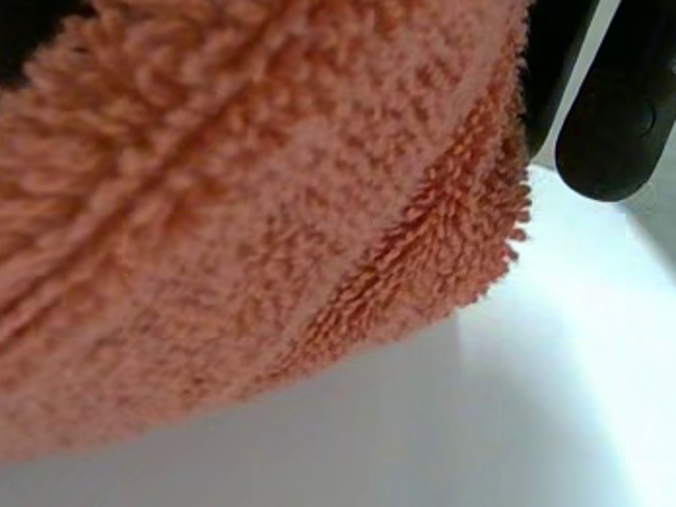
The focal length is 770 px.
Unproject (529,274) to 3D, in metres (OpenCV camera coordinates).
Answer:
(0.070, 0.008, 0.278)

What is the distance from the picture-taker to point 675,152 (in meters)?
0.471

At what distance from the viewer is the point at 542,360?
0.218m

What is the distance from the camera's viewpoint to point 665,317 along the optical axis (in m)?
0.286

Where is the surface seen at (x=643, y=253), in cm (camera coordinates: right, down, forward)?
(14.6, 0.0, 36.0)

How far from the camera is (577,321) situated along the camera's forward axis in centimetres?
25.2

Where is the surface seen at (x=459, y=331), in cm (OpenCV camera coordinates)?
(3.4, 2.1, 21.5)

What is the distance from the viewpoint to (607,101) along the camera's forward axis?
12.1cm

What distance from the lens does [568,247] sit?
32.9 cm

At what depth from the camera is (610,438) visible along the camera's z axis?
19.1 centimetres

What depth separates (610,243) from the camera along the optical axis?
36.1 centimetres

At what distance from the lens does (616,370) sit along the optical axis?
22.9cm
